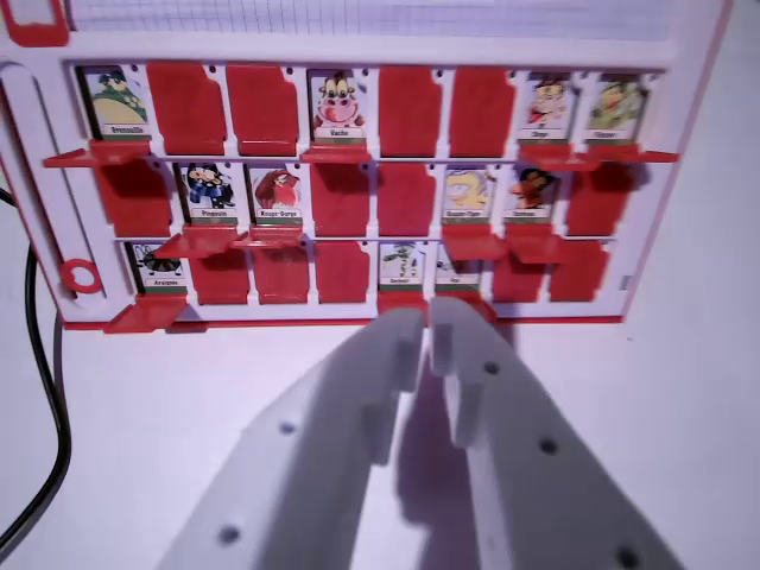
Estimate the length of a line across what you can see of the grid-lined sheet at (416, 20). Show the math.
Physical size: about 24.5 cm
Edges: (73, 20), (671, 20)
Size in pixels = 671 - 73 = 598 px
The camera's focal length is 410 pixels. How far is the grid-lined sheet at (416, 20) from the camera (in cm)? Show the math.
Depth = focal length * physical size / size in pixels = 410 * 24.5 / 598 = 16.8 cm
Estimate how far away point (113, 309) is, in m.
0.22
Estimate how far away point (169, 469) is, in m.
0.21
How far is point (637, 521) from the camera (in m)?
0.06
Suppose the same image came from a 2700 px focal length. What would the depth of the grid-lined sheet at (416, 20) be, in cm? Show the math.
Depth = focal length * physical size / size in pixels = 2700 * 24.5 / 598 = 110.6 cm
